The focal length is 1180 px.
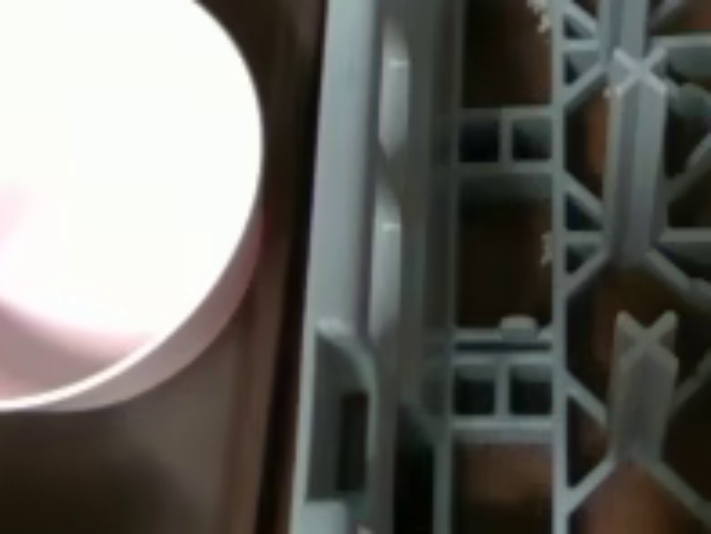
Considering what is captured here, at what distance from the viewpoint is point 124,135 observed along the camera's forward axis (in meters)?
0.324

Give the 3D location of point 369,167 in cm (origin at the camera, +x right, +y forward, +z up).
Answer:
(0.3, 21.4, 1.8)

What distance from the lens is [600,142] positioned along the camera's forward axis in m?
0.301

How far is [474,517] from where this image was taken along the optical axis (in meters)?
0.274

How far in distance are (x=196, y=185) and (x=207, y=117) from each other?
22mm

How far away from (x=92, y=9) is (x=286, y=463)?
126 mm

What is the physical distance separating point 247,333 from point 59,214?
0.065 metres

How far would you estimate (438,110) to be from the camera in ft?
0.942

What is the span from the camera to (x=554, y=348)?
0.913ft

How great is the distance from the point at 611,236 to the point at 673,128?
3.8 cm

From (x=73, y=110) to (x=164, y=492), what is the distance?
107 mm

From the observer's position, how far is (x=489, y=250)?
30.0 cm

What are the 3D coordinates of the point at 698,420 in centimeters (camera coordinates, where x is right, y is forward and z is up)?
(8.2, 27.6, -3.7)

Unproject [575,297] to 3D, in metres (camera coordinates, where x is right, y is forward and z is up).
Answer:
(0.054, 0.286, -0.008)

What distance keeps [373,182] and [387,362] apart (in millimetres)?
35

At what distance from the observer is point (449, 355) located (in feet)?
0.922

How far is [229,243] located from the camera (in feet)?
0.871

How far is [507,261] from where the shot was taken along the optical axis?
297 mm
